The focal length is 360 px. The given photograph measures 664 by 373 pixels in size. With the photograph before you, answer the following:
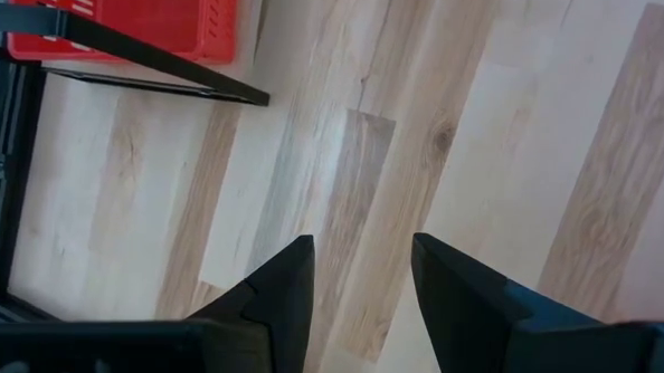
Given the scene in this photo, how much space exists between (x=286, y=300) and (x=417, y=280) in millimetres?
46

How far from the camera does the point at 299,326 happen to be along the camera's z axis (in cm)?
8.1

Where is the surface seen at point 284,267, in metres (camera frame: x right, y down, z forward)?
(-0.011, 0.018, 0.081)

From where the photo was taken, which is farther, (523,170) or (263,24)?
(263,24)

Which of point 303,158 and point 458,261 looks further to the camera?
point 303,158

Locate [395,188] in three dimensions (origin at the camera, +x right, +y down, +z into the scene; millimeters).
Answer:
(49, 1, 282)

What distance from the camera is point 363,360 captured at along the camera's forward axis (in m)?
0.293

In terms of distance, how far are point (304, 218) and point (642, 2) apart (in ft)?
0.905

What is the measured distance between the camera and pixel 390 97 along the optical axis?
0.280m

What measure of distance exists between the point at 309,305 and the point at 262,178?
22.8 centimetres

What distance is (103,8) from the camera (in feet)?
0.978

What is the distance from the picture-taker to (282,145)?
0.304m

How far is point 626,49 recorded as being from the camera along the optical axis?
239mm

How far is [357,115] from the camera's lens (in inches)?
11.31

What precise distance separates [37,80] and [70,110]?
50 millimetres

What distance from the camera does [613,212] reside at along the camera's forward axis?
0.244m

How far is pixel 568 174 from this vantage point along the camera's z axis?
0.250 metres

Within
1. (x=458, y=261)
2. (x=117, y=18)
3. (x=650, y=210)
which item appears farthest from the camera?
(x=117, y=18)

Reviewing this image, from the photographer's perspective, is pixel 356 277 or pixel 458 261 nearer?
pixel 458 261

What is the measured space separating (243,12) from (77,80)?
0.209m

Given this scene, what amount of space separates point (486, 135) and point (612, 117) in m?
0.079

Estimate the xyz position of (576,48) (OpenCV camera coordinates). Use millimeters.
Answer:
(167, -94, 246)

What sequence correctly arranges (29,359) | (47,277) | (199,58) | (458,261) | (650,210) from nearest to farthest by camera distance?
(29,359) → (458,261) → (199,58) → (650,210) → (47,277)
